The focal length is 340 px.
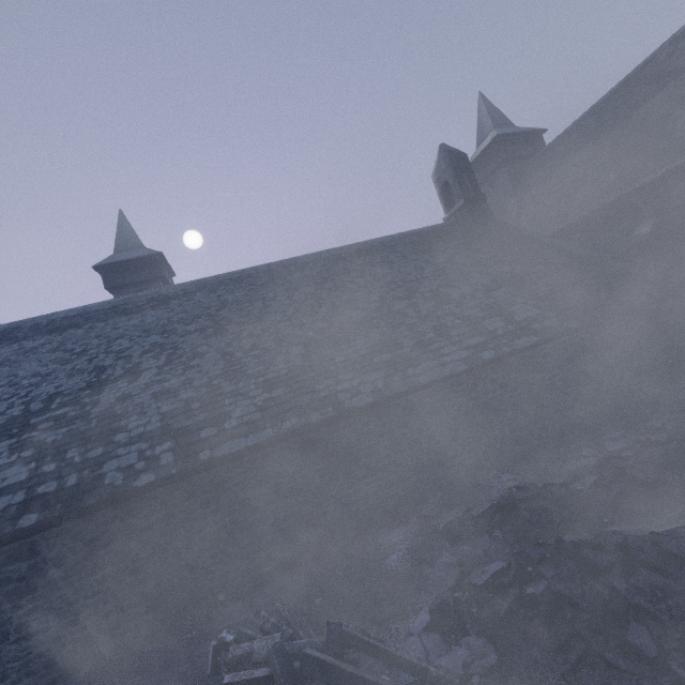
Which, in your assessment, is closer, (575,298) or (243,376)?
(243,376)

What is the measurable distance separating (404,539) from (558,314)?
26.1 feet

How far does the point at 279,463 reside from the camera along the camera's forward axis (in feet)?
24.9

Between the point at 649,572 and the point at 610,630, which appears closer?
the point at 610,630

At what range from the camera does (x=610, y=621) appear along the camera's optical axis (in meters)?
3.47

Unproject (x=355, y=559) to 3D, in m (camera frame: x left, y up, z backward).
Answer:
(-0.26, -4.22, -6.68)

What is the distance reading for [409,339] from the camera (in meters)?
9.90

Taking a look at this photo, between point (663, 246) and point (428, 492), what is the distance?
48.0 feet

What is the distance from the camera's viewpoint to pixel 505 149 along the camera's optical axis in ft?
76.5

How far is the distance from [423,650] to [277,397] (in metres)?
5.49

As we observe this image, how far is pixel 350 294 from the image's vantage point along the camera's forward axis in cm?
1212

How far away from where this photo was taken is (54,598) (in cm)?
633

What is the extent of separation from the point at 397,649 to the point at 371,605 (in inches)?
39.4

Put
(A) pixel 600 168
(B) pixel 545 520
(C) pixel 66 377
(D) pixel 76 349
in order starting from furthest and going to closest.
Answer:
(A) pixel 600 168 → (D) pixel 76 349 → (C) pixel 66 377 → (B) pixel 545 520

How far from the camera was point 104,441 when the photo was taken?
7.71m

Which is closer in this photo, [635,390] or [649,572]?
[649,572]

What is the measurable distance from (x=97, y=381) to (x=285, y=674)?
8.57m

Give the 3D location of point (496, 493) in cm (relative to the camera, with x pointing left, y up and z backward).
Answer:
(-312, -307, -695)

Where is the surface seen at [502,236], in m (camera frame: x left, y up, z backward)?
(-7.16, 4.77, -15.34)

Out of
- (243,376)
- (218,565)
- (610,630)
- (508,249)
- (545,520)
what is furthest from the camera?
(508,249)

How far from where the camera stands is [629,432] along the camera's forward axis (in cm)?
801

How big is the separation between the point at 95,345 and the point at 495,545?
40.0ft

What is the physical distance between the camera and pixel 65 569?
253 inches
